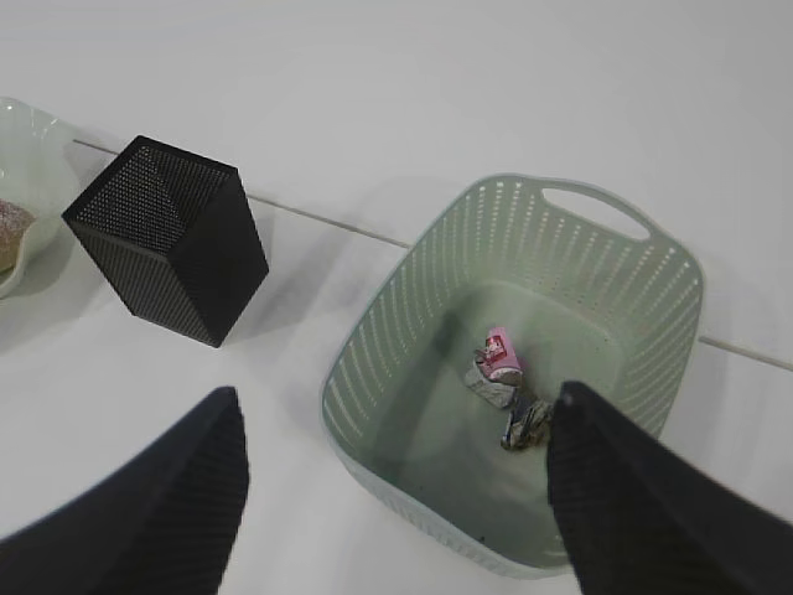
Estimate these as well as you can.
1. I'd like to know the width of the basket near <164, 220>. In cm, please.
Approximately 12.3 cm
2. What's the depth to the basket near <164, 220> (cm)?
Approximately 42.9 cm
